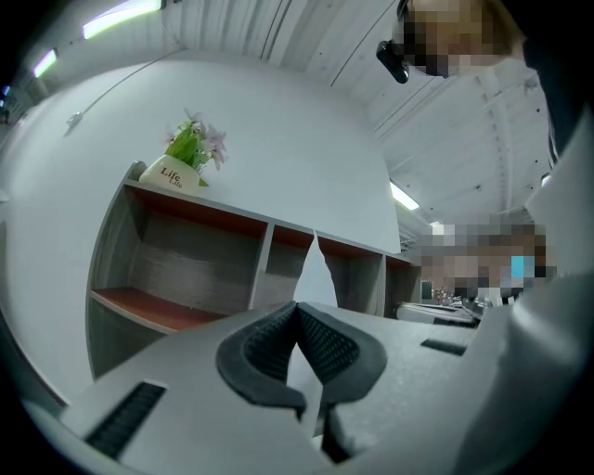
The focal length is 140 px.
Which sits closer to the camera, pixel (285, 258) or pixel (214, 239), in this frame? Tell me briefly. Pixel (214, 239) is closest.
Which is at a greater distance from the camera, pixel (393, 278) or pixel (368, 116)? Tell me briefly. Pixel (368, 116) is more distant.
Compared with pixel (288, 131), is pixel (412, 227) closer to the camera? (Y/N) N
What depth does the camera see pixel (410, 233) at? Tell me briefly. Somewhere near 137.0 in.
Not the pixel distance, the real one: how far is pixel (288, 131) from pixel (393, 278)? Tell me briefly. Somewhere around 29.9 in.
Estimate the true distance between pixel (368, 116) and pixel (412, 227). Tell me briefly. They're about 138.8 in apart.
